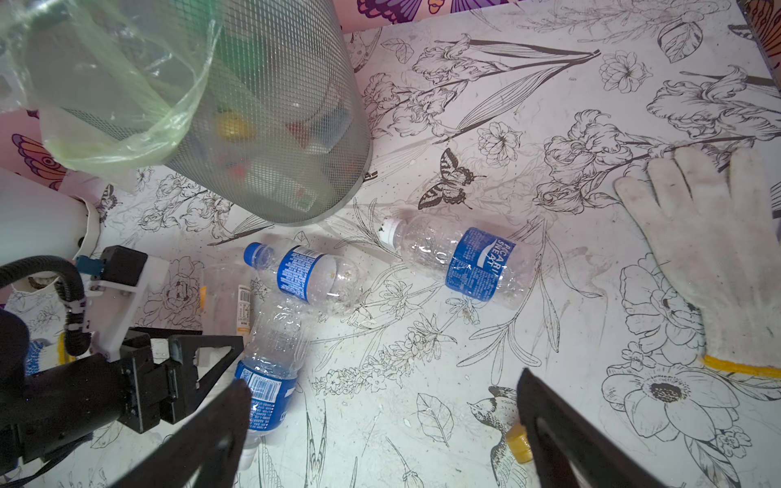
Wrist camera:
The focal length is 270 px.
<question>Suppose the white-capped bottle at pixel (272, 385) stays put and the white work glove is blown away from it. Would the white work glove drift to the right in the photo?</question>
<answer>Yes.</answer>
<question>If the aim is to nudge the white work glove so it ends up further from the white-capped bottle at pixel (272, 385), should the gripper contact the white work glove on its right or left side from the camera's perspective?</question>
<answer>Left.</answer>
